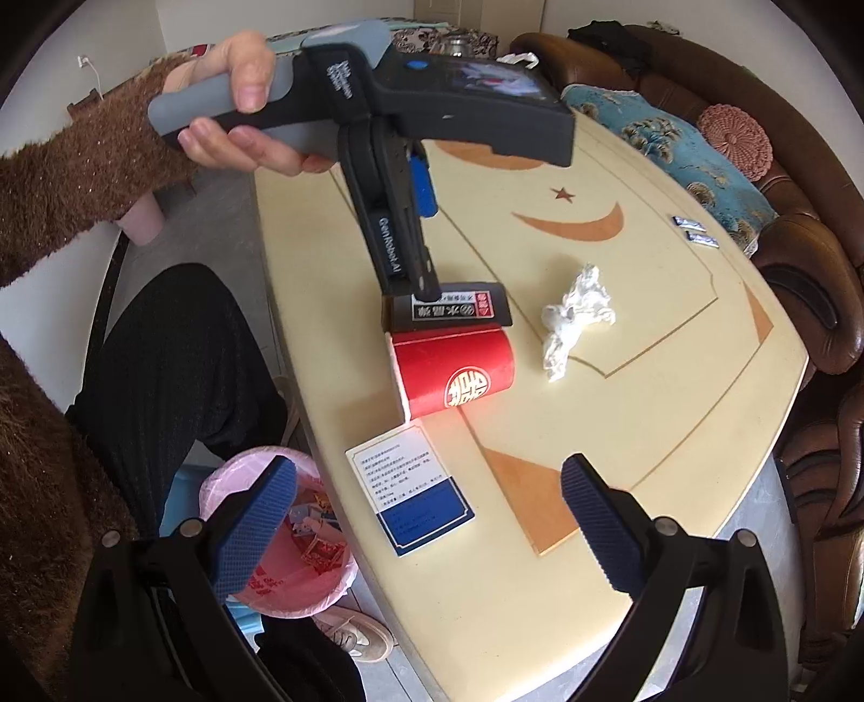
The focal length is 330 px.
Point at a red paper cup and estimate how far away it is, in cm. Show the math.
Pixel: (442, 369)
Edge pixels: (395, 378), (512, 353)
Span in the image = sqrt((512 - 395)^2 + (378 - 353)^2) = 120 px
True span ≈ 8.4 cm
Distance = focal length * true span / span in the image = 330 * 8.4 / 120 = 23.1 cm
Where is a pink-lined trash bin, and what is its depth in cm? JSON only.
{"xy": [286, 588], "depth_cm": 41.3}
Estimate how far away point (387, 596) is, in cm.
20.2
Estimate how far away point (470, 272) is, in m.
0.332
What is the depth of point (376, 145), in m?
0.104
